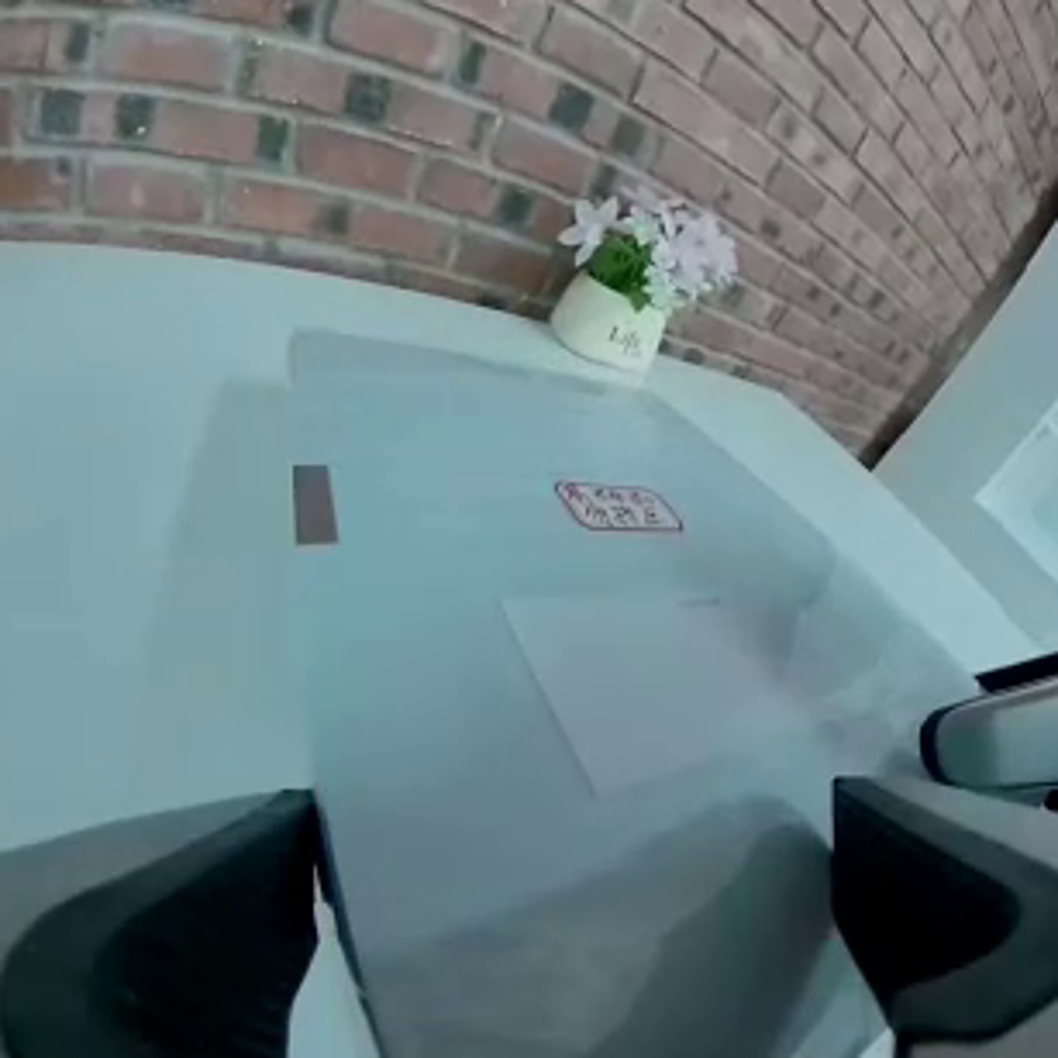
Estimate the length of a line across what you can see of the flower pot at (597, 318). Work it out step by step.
Real span ≈ 12.1 cm
Edges: (558, 301), (656, 352)
Apparent span = √((656 − 558)² + (352 − 301)²) = 110 px
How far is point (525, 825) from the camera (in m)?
0.07
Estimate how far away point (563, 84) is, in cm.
40.6
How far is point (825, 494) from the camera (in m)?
0.56
